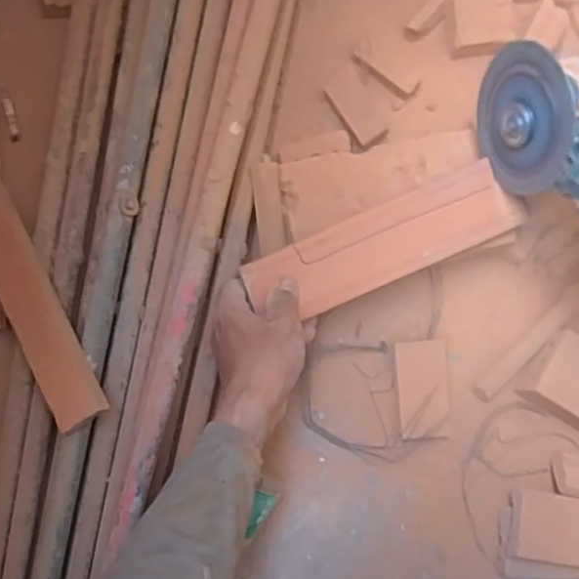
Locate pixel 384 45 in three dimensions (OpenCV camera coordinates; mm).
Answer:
(75, -201, 613)

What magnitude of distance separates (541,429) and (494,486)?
0.237 ft

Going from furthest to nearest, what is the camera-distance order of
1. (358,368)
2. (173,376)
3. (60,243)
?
(358,368), (60,243), (173,376)

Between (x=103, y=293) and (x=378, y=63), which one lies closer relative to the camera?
(x=103, y=293)

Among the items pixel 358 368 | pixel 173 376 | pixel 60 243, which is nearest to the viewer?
pixel 173 376

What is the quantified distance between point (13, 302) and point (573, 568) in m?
0.56

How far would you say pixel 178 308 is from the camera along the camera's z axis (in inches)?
18.52

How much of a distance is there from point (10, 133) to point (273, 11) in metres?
0.24

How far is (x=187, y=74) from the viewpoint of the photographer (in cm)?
55.3

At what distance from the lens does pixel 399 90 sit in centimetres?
61.4

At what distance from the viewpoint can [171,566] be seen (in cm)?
33.1

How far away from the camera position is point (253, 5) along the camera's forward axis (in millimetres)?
545

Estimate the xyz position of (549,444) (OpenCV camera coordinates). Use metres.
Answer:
(0.247, 0.157, 0.593)

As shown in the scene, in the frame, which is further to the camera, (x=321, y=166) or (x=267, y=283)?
(x=321, y=166)

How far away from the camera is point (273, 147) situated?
58.1 cm

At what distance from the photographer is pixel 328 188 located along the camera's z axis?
0.54m

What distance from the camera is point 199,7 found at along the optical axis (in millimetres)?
565

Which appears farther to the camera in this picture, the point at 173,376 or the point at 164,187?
the point at 164,187

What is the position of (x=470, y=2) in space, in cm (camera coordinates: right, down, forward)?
(14.8, -23.5, 62.9)

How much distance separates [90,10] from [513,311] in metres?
0.45

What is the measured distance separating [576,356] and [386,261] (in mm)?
199

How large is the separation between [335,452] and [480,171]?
0.856ft

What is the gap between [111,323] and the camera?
49.1 cm
